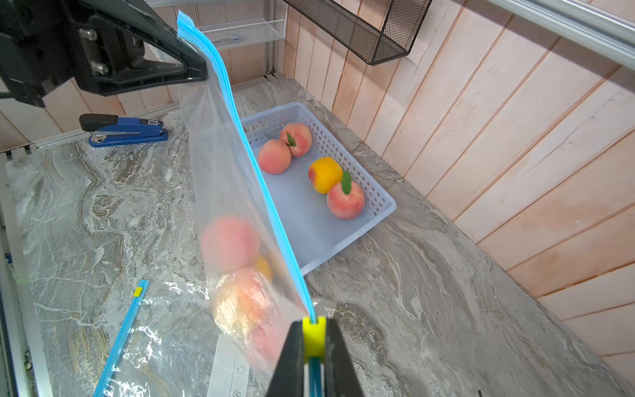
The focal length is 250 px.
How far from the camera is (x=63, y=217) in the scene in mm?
446

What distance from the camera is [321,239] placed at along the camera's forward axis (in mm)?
501

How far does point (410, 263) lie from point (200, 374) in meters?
0.40

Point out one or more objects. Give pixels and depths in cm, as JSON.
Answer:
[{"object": "blue-and-black stapler", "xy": [125, 131], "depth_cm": 53.9}]

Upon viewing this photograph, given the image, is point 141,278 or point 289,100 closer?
point 141,278

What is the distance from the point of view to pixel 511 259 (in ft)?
1.70

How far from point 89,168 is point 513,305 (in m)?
0.90

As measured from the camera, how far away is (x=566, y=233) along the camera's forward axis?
42.9 cm

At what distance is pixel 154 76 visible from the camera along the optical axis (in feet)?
0.57

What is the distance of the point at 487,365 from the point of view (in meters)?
0.42

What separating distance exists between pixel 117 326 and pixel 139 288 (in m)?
0.05

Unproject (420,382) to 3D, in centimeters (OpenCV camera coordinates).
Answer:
(16.0, 26.6, 38.9)

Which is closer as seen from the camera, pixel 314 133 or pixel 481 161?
pixel 481 161

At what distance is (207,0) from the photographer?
0.55m

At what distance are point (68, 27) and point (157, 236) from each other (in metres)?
0.38

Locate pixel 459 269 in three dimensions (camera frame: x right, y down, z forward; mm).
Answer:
(293, 135, 512)

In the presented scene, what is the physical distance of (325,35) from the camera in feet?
2.18

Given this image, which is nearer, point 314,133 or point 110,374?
point 110,374
